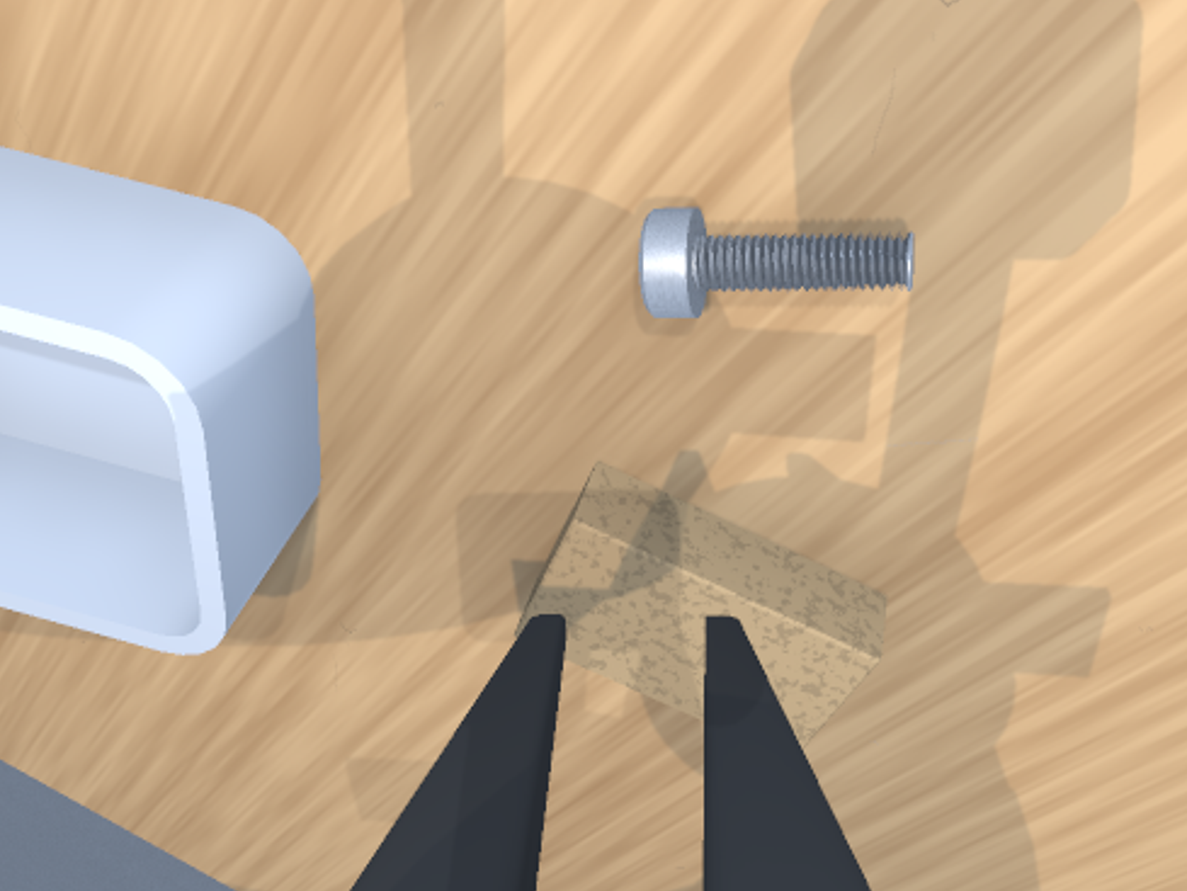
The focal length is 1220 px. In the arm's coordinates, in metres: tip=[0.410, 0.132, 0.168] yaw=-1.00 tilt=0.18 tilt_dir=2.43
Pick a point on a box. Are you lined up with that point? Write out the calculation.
Box: pixel (683, 571)
Where the gripper would land: (766, 207)
Gap right in the picture ≈ -0.014 m
Gap up in the picture ≈ -0.085 m
Picture right, in the arm's axes = (cos(yaw), sin(yaw)) = (cos(-1.00), sin(-1.00)) = (0.540, -0.841)
Picture up, in the arm's axes = (-sin(yaw), cos(yaw)) = (0.841, 0.540)
Move = gap right × picture right + gap up × picture up = -0.014 × (0.540, -0.841) + (-0.085) × (0.841, 0.540) = (-0.079, -0.034) m
Goal = tip + move = (0.410, 0.132) + (-0.079, -0.034) = (0.331, 0.098) m
Distance to move = √((-0.079)² + (-0.034)²) = 0.086 m
Lined up (within 0.02 m)? 0.086 ≥ 0.02, so no
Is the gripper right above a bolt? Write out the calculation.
Bolt: pixel (756, 263)
Where the gripper would land: (766, 207)
Gap right in the picture ≈ 0.000 m
Gap up in the picture ≈ -0.005 m
Picture right, in the arm's axes = (cos(yaw), sin(yaw)) = (cos(-1.00), sin(-1.00)) = (0.540, -0.841)
Picture up, in the arm's axes = (-sin(yaw), cos(yaw)) = (0.841, 0.540)
Move = gap right × picture right + gap up × picture up = 0.000 × (0.540, -0.841) + (-0.005) × (0.841, 0.540) = (-0.004, -0.003) m
Goal = tip + move = (0.410, 0.132) + (-0.004, -0.003) = (0.406, 0.129) m
Distance to move = √((-0.004)² + (-0.003)²) = 0.005 m
Lined up (within 0.02 m)? 0.005 < 0.02, so yes
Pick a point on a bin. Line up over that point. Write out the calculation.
Bin: pixel (71, 433)
Where the gripper would land: (766, 207)
Gap right in the picture ≈ -0.194 m
Gap up in the picture ≈ -0.081 m
Picture right, in the arm's axes = (cos(yaw), sin(yaw)) = (cos(-1.00), sin(-1.00)) = (0.540, -0.841)
Picture up, in the arm's axes = (-sin(yaw), cos(yaw)) = (0.841, 0.540)
Move = gap right × picture right + gap up × picture up = -0.194 × (0.540, -0.841) + (-0.081) × (0.841, 0.540) = (-0.173, 0.119) m
Goal = tip + move = (0.410, 0.132) + (-0.173, 0.119) = (0.237, 0.251) m
Distance to move = √((-0.173)² + 0.119²) = 0.210 m
Already lined up (within 0.02 m)? 0.210 ≥ 0.02, so no
